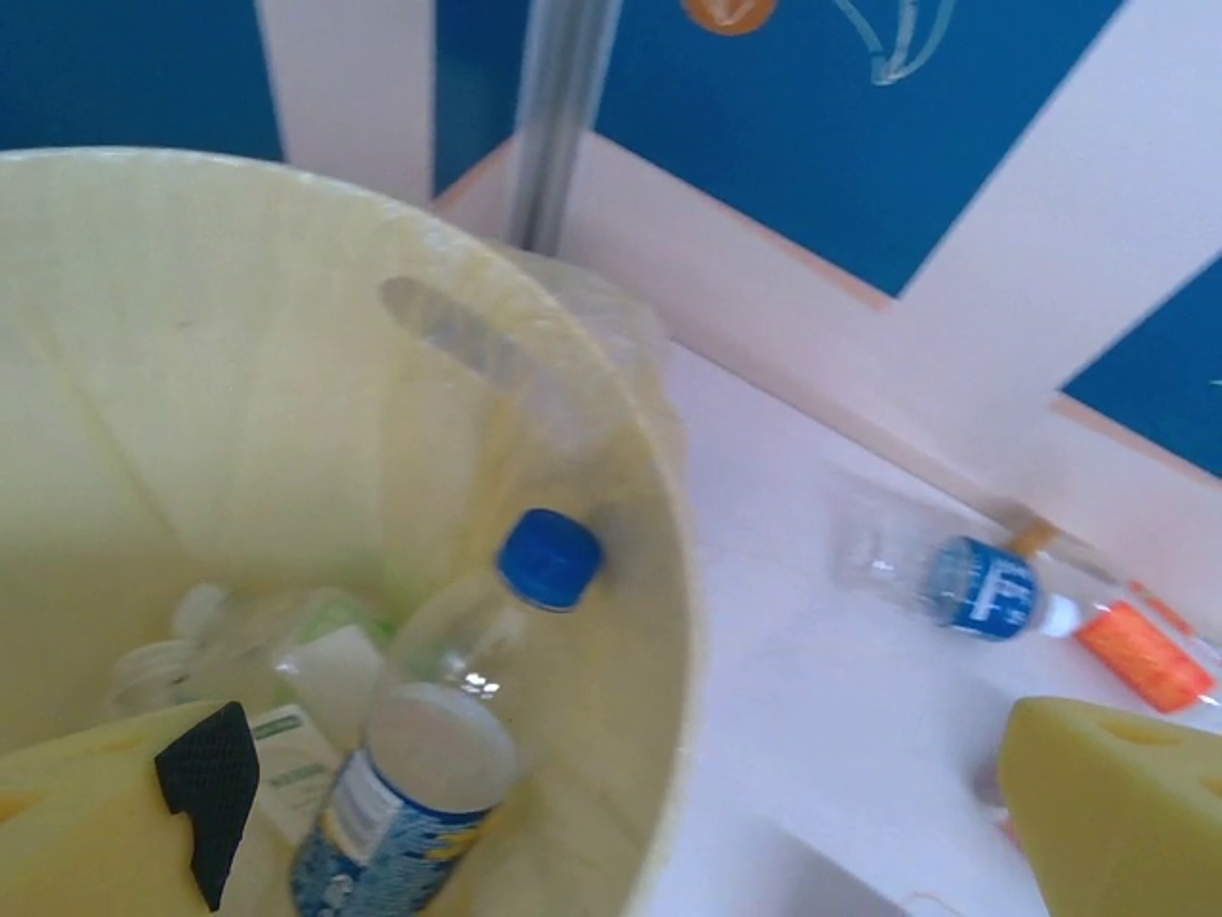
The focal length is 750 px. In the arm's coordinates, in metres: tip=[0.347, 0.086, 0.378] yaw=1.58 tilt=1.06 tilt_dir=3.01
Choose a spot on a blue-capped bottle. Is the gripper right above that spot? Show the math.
Blue-capped bottle: pixel (548, 560)
Going straight down, the gripper lands at: (455, 907)
Offset right in the picture ≈ 0.005 m
Offset up in the picture ≈ 0.079 m
Picture right, in the arm's axes = (cos(yaw), sin(yaw)) = (cos(1.58), sin(1.58)) = (-0.009, 1.000)
Picture up, in the arm's axes = (-sin(yaw), cos(yaw)) = (-1.000, -0.009)
Move = offset right × picture right + offset up × picture up = 0.005 × (-0.009, 1.000) + 0.079 × (-1.000, -0.009) = (-0.079, 0.004) m
Target = tip + move = (0.347, 0.086) + (-0.079, 0.004) = (0.268, 0.090) m
Length of the move = √((-0.079)² + 0.004²) = 0.079 m
Lined up (within 0.02 m)? 0.079 ≥ 0.02, so no
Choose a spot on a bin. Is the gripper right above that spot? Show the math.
Bin: pixel (673, 574)
Going straight down, the gripper lands at: (455, 907)
Offset right in the picture ≈ 0.031 m
Offset up in the picture ≈ 0.058 m
Picture right, in the arm's axes = (cos(yaw), sin(yaw)) = (cos(1.58), sin(1.58)) = (-0.009, 1.000)
Picture up, in the arm's axes = (-sin(yaw), cos(yaw)) = (-1.000, -0.009)
Move = offset right × picture right + offset up × picture up = 0.031 × (-0.009, 1.000) + 0.058 × (-1.000, -0.009) = (-0.058, 0.030) m
Target = tip + move = (0.347, 0.086) + (-0.058, 0.030) = (0.289, 0.116) m
Length of the move = √((-0.058)² + 0.030²) = 0.065 m
Lined up (within 0.02 m)? 0.065 ≥ 0.02, so no
